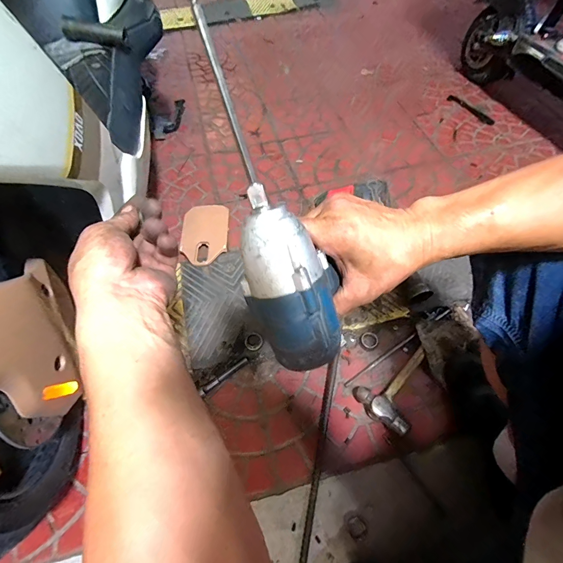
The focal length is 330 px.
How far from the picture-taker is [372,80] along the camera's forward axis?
1344 mm

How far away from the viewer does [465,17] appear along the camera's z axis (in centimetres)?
146.4

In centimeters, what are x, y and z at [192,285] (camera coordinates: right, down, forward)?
(-21.5, 1.0, 79.1)

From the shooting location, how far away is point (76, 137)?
0.406 metres

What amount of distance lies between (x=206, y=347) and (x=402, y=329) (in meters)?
0.435

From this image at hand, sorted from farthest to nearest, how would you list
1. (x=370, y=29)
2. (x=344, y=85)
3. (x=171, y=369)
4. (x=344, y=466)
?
(x=370, y=29) > (x=344, y=85) > (x=344, y=466) > (x=171, y=369)

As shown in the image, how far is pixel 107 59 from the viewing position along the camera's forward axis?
69.3cm

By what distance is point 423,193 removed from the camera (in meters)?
0.986

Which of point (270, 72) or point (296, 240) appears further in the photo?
point (270, 72)

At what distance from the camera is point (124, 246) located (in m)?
0.276

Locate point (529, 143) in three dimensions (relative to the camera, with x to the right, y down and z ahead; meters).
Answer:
(0.825, -0.459, 1.091)

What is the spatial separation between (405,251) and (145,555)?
0.268 metres

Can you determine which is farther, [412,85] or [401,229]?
[412,85]

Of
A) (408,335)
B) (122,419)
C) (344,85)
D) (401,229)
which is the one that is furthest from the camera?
(344,85)

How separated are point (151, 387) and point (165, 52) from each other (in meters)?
1.862

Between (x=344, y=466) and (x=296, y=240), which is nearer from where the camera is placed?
(x=296, y=240)

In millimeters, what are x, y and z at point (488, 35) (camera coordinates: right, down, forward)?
(730, -867, 1158)

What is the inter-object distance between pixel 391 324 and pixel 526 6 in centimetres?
122.4

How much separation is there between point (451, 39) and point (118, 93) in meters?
1.486

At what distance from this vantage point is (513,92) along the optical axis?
124.7 cm

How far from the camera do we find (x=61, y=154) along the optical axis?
0.377 m

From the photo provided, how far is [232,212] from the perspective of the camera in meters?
0.974

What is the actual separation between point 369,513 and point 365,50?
69.73 inches
